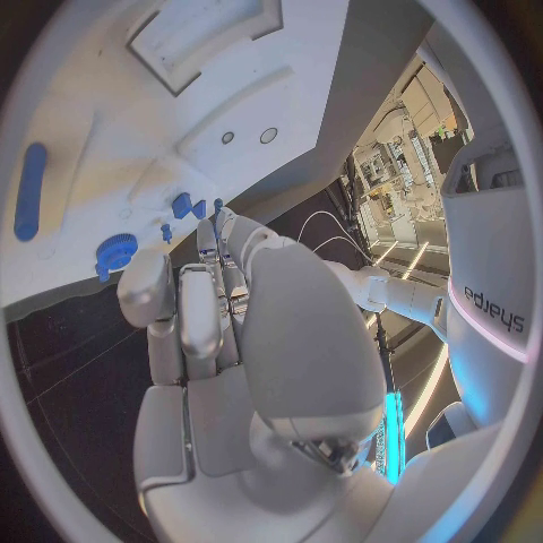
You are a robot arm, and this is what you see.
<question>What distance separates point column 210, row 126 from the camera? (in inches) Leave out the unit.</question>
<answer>4.0</answer>
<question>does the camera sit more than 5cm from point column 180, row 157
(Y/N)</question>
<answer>Y</answer>
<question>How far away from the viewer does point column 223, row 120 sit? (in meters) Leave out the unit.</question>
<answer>0.103</answer>
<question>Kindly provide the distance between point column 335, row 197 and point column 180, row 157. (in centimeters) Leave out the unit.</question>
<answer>68.4</answer>
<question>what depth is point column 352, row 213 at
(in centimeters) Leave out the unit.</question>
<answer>61.6</answer>
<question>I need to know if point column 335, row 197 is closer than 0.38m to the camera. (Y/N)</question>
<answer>N</answer>
